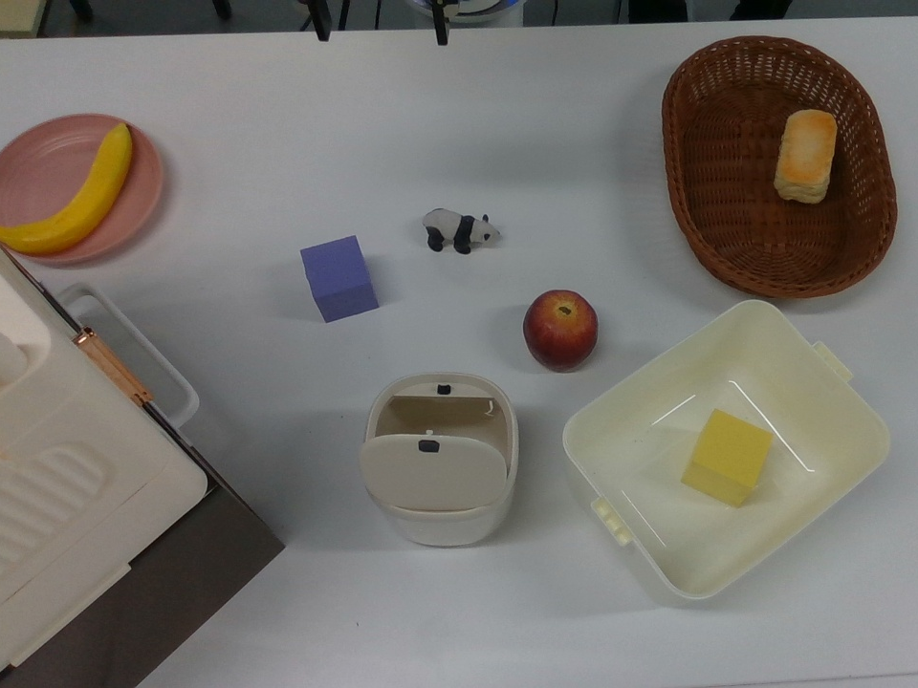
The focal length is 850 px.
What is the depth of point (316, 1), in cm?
63.1
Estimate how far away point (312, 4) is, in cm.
63.0
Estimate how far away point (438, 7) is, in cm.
62.2
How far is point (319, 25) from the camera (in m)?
0.646
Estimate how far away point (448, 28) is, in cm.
64.5
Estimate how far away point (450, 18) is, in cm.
64.4
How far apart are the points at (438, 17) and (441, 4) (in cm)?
1.4
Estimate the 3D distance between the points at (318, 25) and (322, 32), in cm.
0.8
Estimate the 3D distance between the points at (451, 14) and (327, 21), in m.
0.098
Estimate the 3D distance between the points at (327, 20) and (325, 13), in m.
0.008
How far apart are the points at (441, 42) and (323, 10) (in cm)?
9.1
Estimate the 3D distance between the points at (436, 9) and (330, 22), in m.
0.096
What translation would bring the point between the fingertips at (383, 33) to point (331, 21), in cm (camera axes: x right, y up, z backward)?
-4.1, 1.0, -0.1
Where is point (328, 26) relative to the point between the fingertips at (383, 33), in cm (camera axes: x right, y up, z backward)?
-4.2, 0.4, 0.6
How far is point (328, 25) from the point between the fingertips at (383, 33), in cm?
4.2
